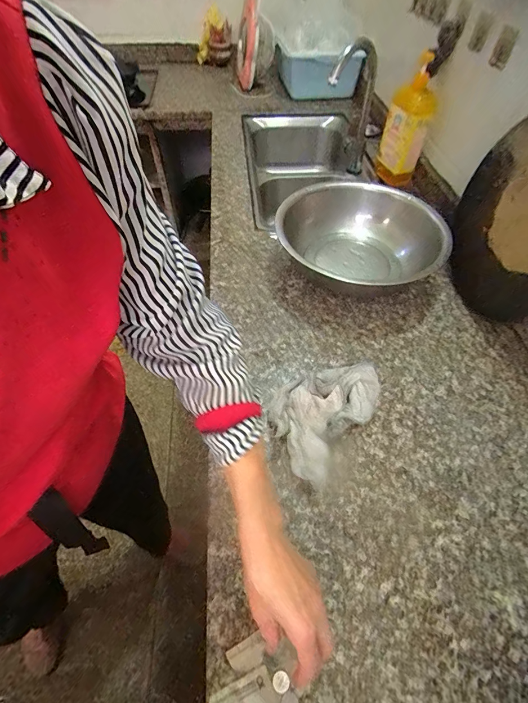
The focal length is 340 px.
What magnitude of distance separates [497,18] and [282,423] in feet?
2.72

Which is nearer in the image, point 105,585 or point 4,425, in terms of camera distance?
point 4,425

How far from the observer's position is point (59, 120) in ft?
0.61

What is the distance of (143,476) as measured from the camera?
3.527ft

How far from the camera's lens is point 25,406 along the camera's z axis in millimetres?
224

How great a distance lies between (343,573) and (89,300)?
43.3cm

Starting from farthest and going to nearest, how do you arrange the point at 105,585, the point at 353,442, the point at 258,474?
the point at 105,585, the point at 353,442, the point at 258,474

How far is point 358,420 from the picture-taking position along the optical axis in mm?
530

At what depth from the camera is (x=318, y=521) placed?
0.46 m

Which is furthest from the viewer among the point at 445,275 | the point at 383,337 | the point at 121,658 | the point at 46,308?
the point at 121,658

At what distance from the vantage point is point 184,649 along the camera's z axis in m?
0.96

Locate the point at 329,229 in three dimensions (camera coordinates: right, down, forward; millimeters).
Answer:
(160, -301, 834)

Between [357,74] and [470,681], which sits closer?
[470,681]

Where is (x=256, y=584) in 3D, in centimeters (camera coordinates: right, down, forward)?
(-0.7, 22.5, 32.7)

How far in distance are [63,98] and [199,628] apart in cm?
125.2

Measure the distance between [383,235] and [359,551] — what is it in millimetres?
683

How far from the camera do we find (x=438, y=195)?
0.94 m

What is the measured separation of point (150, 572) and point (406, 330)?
106.7cm

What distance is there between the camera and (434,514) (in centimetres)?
47.1

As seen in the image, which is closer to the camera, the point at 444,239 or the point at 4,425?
the point at 4,425

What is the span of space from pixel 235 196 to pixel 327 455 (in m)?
0.77

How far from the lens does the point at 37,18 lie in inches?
6.71

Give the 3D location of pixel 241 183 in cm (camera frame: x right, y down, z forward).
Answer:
(-6.6, -49.9, 99.9)
